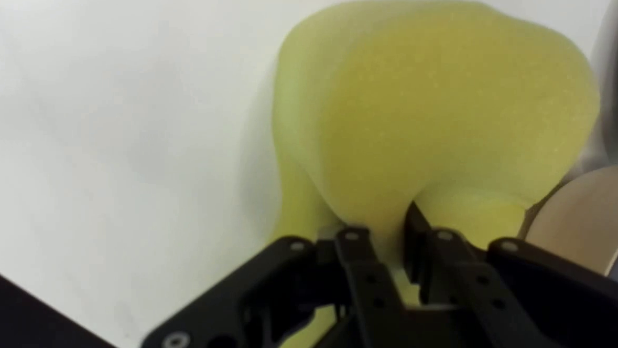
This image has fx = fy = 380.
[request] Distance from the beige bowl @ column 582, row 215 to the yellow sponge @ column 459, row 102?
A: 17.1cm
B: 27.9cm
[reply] A: 17.1cm
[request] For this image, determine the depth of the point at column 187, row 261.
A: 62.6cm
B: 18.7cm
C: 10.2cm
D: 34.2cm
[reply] B: 18.7cm
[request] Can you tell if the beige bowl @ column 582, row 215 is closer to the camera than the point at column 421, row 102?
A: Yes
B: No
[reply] B: No
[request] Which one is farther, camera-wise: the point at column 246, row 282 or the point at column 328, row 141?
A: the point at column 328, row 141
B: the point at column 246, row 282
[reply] A: the point at column 328, row 141
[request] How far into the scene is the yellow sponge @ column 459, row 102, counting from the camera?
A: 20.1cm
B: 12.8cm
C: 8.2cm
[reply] B: 12.8cm
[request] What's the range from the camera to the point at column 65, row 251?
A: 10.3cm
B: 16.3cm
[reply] B: 16.3cm
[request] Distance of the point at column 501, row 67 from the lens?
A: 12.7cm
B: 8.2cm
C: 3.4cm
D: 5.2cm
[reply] A: 12.7cm
